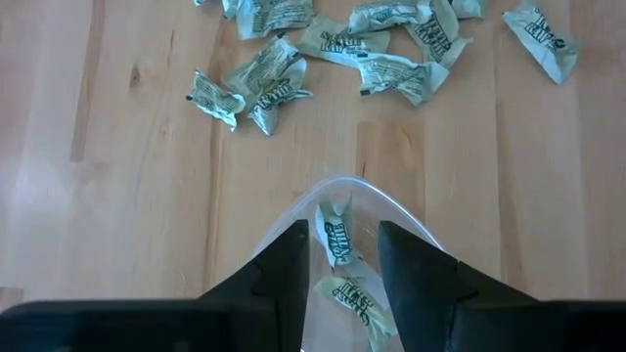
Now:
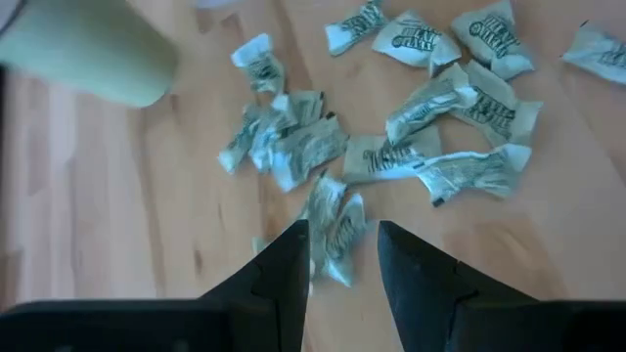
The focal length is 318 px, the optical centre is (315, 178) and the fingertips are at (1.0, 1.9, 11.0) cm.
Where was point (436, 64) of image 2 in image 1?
out of view
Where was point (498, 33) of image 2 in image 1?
out of view
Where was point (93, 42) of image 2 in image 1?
out of view
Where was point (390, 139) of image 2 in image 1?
[350, 26]
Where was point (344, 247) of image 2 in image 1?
[275, 99]
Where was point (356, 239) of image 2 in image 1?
[287, 98]
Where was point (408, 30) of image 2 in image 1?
out of view
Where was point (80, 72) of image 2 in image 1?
out of view
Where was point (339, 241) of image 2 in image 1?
[273, 93]
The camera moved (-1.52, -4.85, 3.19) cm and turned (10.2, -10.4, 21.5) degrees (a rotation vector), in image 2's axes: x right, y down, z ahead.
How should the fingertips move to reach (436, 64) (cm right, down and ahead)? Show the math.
In image 1: out of view, so can't triangulate
Estimated depth ≈ 18.6 cm
Right of the camera = (x - centre x) × depth / focal length = (436 - 315) × 18.6 / 318 = 7.1 cm
Down from the camera = (y - centre y) × depth / focal length = (64 - 178) × 18.6 / 318 = -6.7 cm
From the fingertips = (right, down, depth) - fingertips = (7.1, -6.7, 18.6) - (1.0, 1.9, 11.0) = (6.1, -8.6, 7.6) cm
Between the fingers? no
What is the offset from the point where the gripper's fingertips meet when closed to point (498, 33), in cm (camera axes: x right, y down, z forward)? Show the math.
In image 1: out of view, so can't triangulate
Estimated depth ≈ 17.6 cm
Right of the camera = (x - centre x) × depth / focal length = (498 - 315) × 17.6 / 318 = 10.1 cm
Down from the camera = (y - centre y) × depth / focal length = (33 - 178) × 17.6 / 318 = -8.0 cm
From the fingertips = (right, down, depth) - fingertips = (10.1, -8.0, 17.6) - (1.0, 1.9, 11.0) = (9.1, -9.9, 6.6) cm
Between the fingers? no
